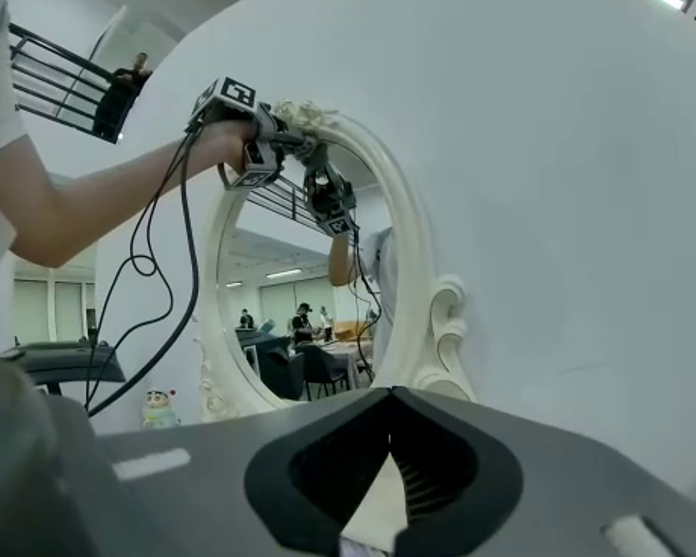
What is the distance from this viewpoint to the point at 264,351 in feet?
3.879

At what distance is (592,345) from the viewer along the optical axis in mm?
207

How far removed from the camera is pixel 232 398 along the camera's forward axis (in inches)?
18.37

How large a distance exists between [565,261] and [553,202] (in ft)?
0.294

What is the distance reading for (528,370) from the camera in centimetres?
24.9

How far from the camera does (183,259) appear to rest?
1.878 ft

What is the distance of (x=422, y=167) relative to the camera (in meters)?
0.322

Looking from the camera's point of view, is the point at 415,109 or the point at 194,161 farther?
the point at 415,109

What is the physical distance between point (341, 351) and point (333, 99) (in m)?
2.503

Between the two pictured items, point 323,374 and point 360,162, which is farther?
point 323,374

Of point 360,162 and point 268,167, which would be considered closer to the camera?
point 268,167

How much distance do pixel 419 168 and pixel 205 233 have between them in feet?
1.690

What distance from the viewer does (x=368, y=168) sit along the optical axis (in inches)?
15.43

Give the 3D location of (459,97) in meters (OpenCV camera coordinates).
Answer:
(0.177, -0.317, 0.304)

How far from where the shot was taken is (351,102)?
38.4 cm

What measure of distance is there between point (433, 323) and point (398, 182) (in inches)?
8.47

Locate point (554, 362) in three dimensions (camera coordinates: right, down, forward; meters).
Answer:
(0.288, 0.123, 0.232)

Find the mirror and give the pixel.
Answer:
(286,338)
